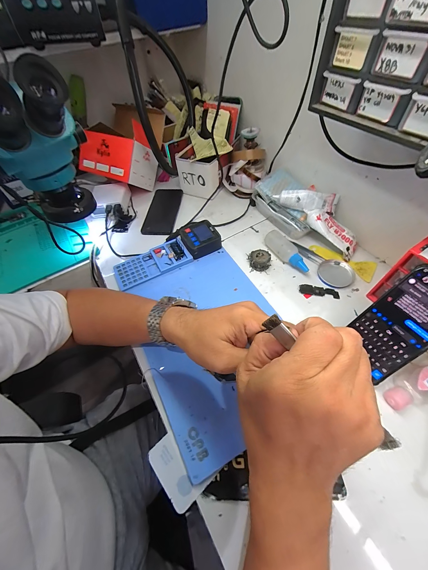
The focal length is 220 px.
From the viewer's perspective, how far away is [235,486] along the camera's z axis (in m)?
0.258

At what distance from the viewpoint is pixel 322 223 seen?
1.414 feet

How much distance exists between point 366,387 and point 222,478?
0.219 meters

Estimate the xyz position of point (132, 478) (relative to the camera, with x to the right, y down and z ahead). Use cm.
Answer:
(-14.9, 35.3, 40.4)

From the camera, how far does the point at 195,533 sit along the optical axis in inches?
30.03

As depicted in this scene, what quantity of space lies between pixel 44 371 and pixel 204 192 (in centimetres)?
109.4

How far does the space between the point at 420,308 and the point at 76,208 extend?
56.4 centimetres

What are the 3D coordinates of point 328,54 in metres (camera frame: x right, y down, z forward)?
(0.134, -0.270, 0.259)

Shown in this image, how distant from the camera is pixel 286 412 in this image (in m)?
0.143

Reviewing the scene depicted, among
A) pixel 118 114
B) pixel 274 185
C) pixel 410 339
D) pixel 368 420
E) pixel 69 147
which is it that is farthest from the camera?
pixel 118 114

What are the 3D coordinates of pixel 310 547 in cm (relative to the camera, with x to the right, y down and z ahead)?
(6.3, 17.3, 14.6)

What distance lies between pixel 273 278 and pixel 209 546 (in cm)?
93.2

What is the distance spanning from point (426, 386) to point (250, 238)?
371 mm

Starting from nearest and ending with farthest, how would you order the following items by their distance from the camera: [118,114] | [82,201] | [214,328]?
[214,328], [82,201], [118,114]

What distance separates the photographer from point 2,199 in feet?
1.929

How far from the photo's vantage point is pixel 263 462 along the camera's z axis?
159 mm

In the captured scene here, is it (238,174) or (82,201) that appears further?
(238,174)

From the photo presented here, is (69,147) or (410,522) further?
(69,147)

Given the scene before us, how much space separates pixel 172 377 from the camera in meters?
0.326

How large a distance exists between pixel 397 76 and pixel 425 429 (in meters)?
0.404

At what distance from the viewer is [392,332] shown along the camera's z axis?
0.974 feet

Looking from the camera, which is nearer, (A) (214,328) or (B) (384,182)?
(A) (214,328)

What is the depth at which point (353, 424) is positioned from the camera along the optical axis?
137 millimetres
